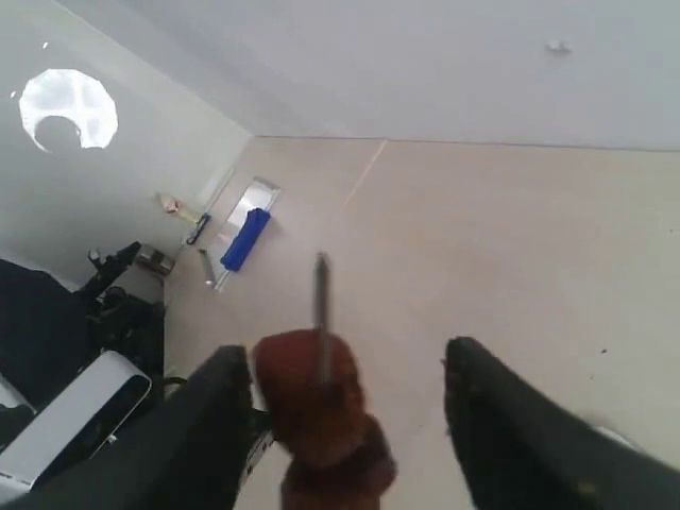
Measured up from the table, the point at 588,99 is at 6 centimetres.
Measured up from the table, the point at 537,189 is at 0 centimetres.
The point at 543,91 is 8 centimetres above the table.
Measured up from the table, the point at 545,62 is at 11 centimetres.
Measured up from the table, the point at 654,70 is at 9 centimetres.
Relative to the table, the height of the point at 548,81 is 9 centimetres.
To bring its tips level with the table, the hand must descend 25 centimetres.
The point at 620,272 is 0 centimetres above the table.
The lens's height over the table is 31 centimetres.
